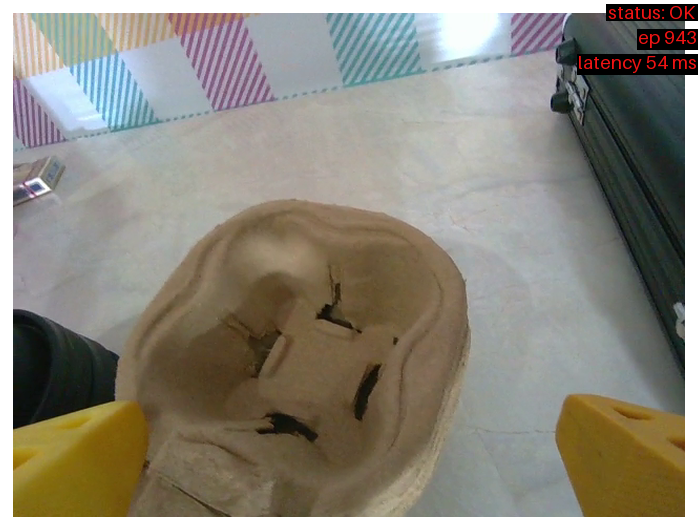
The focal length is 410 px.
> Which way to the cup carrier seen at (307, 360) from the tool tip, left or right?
Left
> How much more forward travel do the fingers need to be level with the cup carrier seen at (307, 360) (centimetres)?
6.5 centimeters
